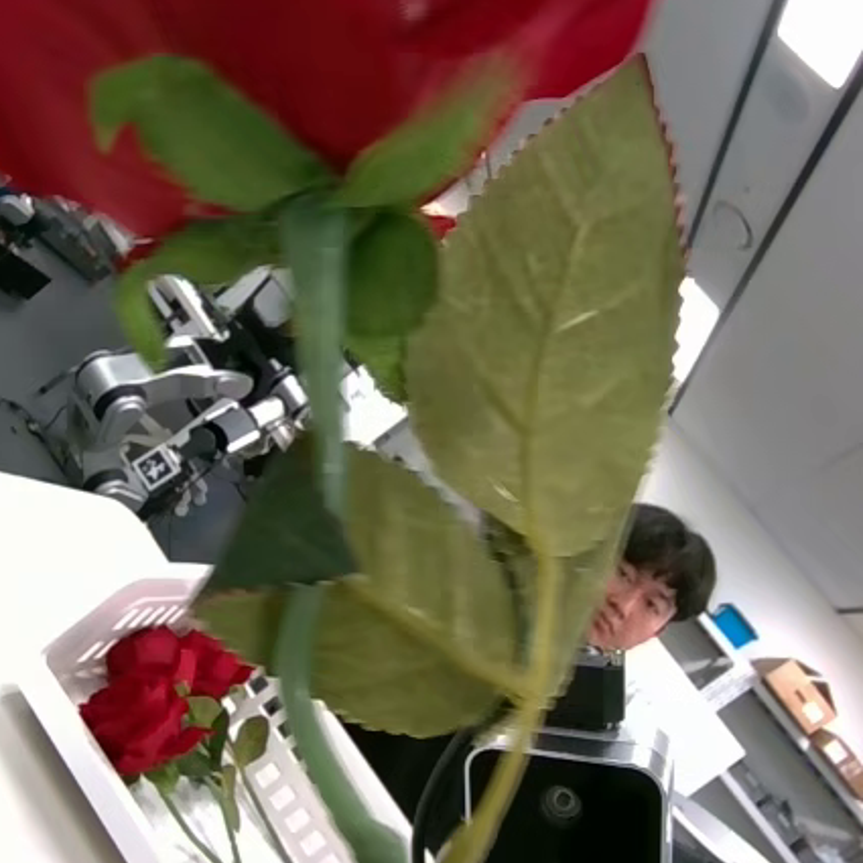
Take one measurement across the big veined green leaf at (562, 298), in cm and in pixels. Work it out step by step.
Real span ≈ 6.3 cm
Endpoints: (490, 513), (643, 63)
Apparent span = sqrt((643 - 490)^2 + (513 - 63)^2) = 475 px
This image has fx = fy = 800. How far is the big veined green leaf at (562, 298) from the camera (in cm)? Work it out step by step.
Distance = focal length * real span / apparent span = 800 * 6.3 / 475 = 10.6 cm
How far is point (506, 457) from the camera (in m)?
0.119
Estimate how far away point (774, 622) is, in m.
5.324
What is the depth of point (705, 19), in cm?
284.3
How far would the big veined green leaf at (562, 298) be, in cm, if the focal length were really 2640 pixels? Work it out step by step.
Distance = focal length * real span / apparent span = 2640 * 6.3 / 475 = 35.0 cm
